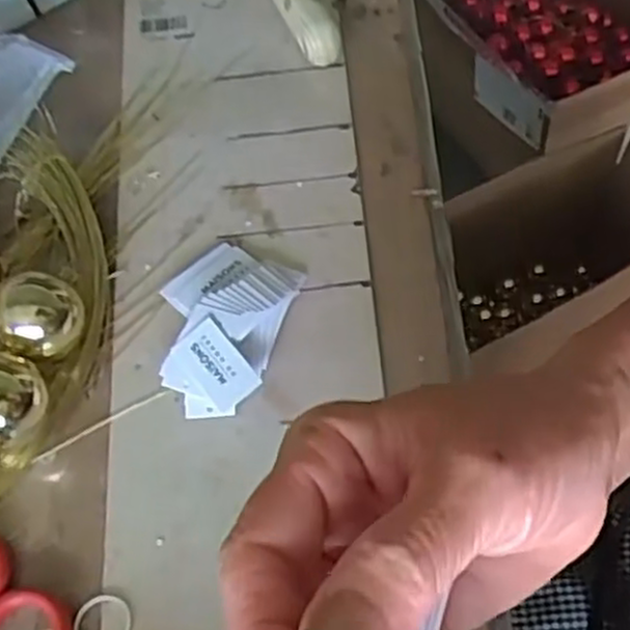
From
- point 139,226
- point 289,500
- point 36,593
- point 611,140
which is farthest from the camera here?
point 611,140

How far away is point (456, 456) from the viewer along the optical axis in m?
0.180

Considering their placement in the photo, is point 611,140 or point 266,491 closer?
point 266,491

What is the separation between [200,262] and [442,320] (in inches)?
4.31

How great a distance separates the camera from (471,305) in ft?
3.297

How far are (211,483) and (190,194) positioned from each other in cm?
14.2

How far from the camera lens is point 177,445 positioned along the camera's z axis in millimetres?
328

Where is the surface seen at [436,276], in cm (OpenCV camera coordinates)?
(5.3, -1.7, 35.2)

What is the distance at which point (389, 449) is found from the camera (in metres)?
0.193

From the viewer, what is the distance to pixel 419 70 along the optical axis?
413 mm

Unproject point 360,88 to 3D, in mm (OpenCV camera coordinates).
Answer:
(23, -112, 408)

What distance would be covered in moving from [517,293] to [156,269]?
0.736 metres

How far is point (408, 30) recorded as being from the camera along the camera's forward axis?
42.5cm

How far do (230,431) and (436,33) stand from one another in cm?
90.5

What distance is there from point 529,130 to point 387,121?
2.362 ft

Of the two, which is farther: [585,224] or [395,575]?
[585,224]

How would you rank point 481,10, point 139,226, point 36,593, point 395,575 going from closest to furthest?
point 395,575 → point 36,593 → point 139,226 → point 481,10

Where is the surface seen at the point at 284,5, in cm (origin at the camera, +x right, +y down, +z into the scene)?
(-1.5, -15.3, 41.1)

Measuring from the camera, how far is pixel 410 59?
0.415 meters

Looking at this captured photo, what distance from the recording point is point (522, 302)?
102.8cm

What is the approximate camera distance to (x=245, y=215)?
1.250 feet

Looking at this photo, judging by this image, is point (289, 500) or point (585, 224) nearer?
point (289, 500)

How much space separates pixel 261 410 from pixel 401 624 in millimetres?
178
